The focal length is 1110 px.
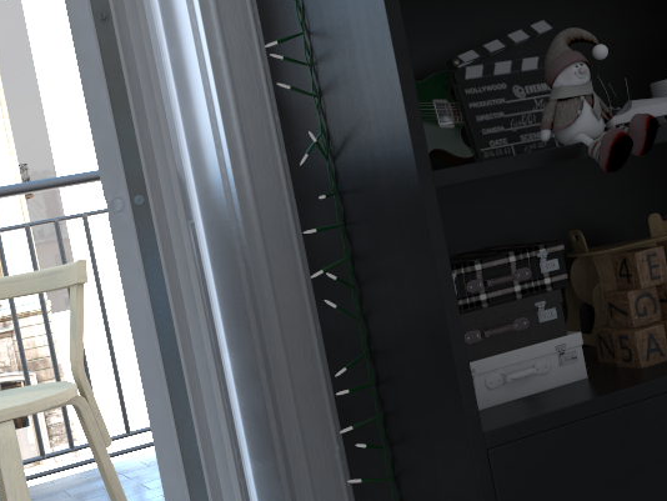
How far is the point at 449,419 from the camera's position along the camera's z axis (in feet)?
4.26

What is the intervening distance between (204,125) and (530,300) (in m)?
0.52

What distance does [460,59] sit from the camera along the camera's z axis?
63.0 inches

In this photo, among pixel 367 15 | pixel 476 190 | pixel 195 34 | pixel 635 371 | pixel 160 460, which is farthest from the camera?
pixel 476 190

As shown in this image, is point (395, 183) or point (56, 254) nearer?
point (395, 183)

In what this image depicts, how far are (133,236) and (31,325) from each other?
23113 millimetres

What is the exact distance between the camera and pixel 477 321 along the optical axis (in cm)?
140

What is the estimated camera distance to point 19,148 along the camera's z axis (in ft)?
142

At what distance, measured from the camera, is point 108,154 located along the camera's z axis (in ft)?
3.58

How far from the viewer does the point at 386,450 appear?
57.4 inches

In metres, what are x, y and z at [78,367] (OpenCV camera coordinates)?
(-0.60, 0.28, 2.60)

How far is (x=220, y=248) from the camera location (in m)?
1.62

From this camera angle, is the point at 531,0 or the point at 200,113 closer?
the point at 200,113

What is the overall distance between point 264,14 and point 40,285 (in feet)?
4.61

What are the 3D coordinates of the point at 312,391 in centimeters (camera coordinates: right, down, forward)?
(-3, 20, 158)

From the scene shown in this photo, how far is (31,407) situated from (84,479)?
130cm

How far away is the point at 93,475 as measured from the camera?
362 centimetres

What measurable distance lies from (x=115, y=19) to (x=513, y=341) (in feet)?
2.17

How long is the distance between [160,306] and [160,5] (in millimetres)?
714

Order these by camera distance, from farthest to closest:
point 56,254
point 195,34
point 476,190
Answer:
point 56,254 > point 476,190 > point 195,34

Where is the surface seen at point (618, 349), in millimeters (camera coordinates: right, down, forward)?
(380, 131, 1502)

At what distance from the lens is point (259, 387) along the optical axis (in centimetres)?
159

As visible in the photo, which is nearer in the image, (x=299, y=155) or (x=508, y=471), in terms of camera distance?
(x=508, y=471)
